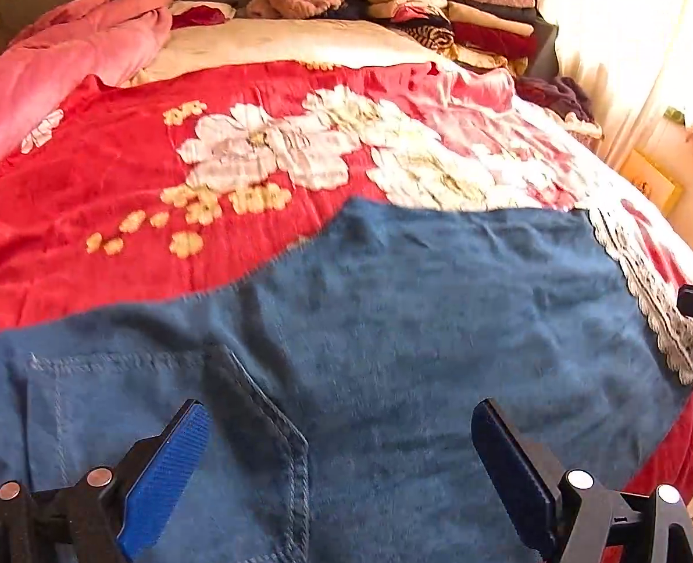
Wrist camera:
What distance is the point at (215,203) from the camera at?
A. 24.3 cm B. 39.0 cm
A
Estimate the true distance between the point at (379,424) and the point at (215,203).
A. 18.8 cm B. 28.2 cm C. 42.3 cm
A
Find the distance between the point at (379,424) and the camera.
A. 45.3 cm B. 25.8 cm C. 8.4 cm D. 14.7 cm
D
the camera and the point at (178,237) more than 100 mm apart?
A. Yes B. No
A
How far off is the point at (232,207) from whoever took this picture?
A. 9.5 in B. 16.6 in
A
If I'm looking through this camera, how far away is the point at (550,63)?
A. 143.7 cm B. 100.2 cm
A
